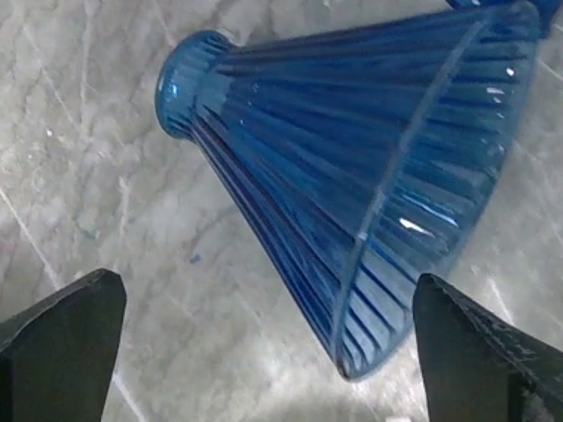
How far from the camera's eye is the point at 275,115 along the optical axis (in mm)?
151

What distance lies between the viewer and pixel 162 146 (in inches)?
8.00

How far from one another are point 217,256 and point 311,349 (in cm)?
4.3

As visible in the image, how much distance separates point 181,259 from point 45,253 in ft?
0.154

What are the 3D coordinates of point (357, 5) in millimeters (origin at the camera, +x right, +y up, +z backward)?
(22, 61, -188)

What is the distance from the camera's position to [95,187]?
0.209 meters

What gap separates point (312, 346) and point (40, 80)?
12.2 centimetres

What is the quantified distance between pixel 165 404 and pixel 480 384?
0.148 metres

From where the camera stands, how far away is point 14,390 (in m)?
0.091

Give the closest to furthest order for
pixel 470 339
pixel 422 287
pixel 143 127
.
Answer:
pixel 470 339 < pixel 422 287 < pixel 143 127

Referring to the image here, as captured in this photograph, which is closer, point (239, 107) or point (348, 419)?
point (239, 107)

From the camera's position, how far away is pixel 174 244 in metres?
0.209

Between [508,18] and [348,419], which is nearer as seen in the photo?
[508,18]

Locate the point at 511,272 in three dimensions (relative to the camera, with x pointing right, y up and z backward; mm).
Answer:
(71, -19, -197)

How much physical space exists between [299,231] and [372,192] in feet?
0.064

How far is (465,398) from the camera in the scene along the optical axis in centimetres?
10.3

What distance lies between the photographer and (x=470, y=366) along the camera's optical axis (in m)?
0.100

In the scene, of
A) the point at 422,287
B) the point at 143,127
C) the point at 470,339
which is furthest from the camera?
the point at 143,127

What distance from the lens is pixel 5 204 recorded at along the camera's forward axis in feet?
0.700

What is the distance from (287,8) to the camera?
19.1 cm

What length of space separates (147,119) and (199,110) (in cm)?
4.1

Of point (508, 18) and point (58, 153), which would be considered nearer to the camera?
point (508, 18)

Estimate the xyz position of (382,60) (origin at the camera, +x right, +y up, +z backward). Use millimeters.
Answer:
(22, 33, -141)
